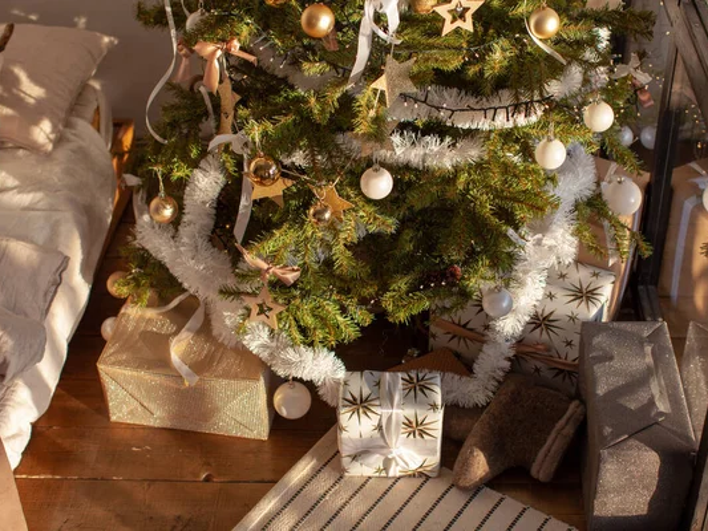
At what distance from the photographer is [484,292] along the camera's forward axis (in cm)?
174

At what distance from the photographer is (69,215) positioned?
201 centimetres

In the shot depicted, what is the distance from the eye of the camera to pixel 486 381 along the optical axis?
72.8 inches

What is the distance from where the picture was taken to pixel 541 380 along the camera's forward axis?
74.7 inches

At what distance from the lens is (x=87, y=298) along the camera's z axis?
205 cm

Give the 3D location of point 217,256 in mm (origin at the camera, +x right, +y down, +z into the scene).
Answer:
(-256, -16, 1804)

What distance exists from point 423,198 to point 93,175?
0.90m

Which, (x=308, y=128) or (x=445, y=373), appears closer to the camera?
(x=308, y=128)

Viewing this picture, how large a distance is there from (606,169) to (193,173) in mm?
826

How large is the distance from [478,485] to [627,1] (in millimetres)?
1084

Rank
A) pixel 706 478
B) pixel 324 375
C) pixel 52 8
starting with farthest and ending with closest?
1. pixel 52 8
2. pixel 324 375
3. pixel 706 478

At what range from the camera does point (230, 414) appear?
1863 mm

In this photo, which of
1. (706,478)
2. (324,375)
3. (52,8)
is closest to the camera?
(706,478)

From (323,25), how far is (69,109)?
1.10 meters

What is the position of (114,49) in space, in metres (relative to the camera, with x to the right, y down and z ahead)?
(-0.60, -0.54, 2.43)

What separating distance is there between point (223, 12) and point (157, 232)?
47cm

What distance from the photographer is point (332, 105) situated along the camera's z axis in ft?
4.97

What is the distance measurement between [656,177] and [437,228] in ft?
1.75

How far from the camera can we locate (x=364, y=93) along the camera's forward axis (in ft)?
4.77

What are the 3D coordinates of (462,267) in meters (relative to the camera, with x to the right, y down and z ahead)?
(0.20, 0.00, 1.74)

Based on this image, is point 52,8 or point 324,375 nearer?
point 324,375

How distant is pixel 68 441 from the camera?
1907 millimetres

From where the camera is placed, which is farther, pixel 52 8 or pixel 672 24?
pixel 52 8
